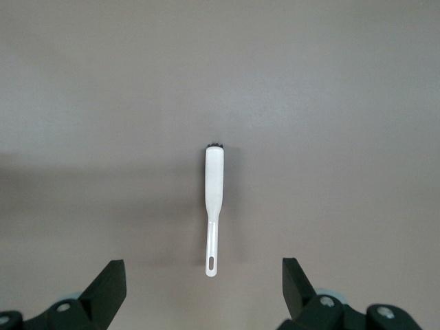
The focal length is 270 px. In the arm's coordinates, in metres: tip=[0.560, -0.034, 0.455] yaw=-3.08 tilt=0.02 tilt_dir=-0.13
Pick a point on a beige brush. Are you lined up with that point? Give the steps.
Beige brush: at (214, 193)
Spot straight below the gripper: (218, 172)
Gap right in the picture ≈ -0.011 m
Gap up in the picture ≈ -0.044 m
Picture right, in the arm's axes = (cos(yaw), sin(yaw)) = (cos(-3.08), sin(-3.08)) = (-0.998, -0.062)
Picture up, in the arm's axes = (-sin(yaw), cos(yaw)) = (0.062, -0.998)
Move = gap right * picture right + gap up * picture up = -0.011 * (-0.998, -0.062) + (-0.044) * (0.062, -0.998) = (0.008, 0.045) m
Target = tip + move = (0.560, -0.034) + (0.008, 0.045) = (0.568, 0.011) m
Length of the move = sqrt(0.008^2 + 0.045^2) = 0.046 m
Lined up (within 0.02 m)? 0.046 >= 0.02, so no
